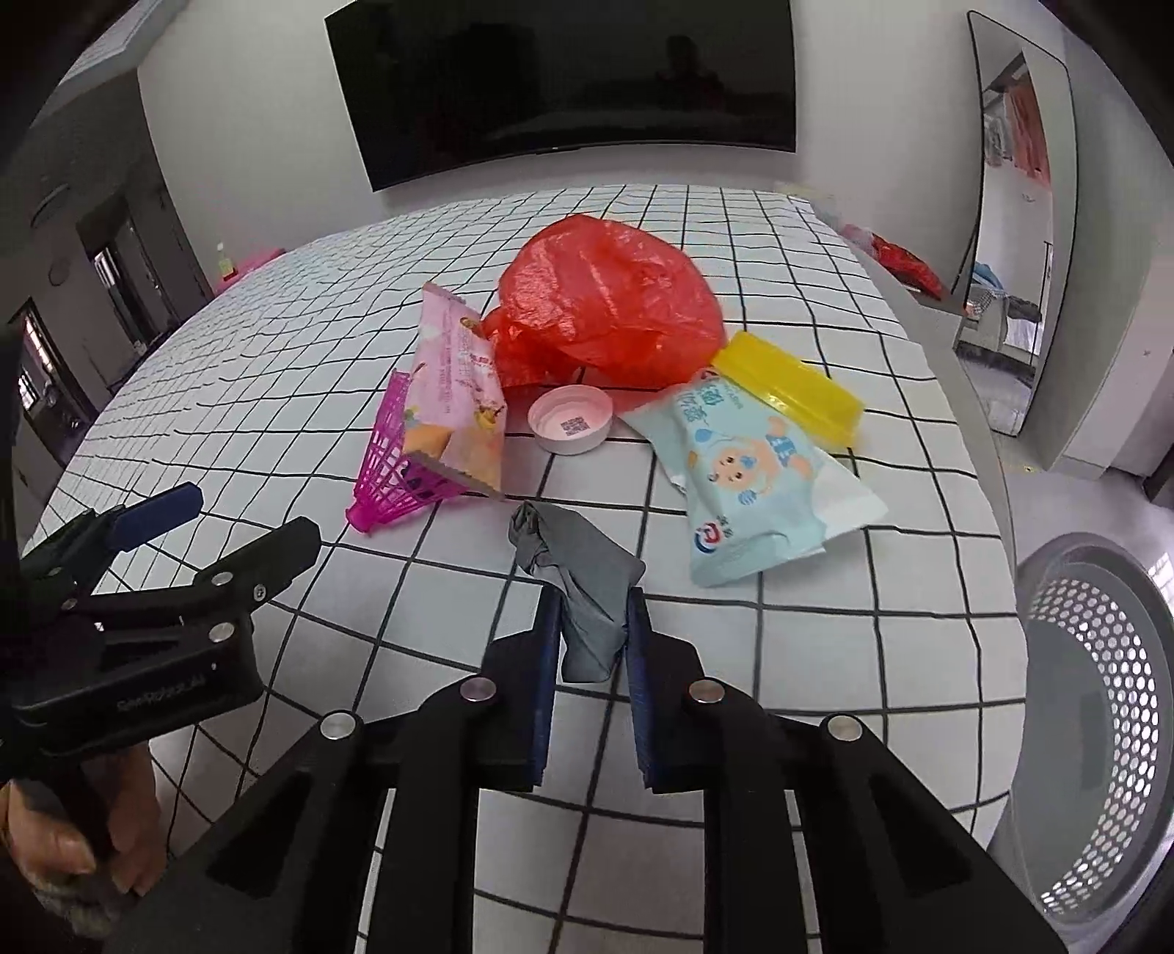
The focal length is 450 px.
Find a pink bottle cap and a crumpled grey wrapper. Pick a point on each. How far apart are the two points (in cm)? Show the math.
Pink bottle cap: pixel (571, 420), depth ≈ 21.7 cm
Crumpled grey wrapper: pixel (580, 580), depth ≈ 12.3 cm
Offset across the image ≈ 6.1 cm
Depth offset = 21.7 - 12.3 = 9.4 cm
Straight-line distance = sqrt(offset across the image^2 + depth offset^2) = sqrt(6.1^2 + 9.4^2) = 11.2 cm
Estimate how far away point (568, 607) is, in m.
0.118
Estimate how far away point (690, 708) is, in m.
0.073
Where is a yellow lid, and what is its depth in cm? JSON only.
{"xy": [789, 386], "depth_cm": 15.6}
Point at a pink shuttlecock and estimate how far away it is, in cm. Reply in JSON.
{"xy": [397, 470], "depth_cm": 18.3}
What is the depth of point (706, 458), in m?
0.156
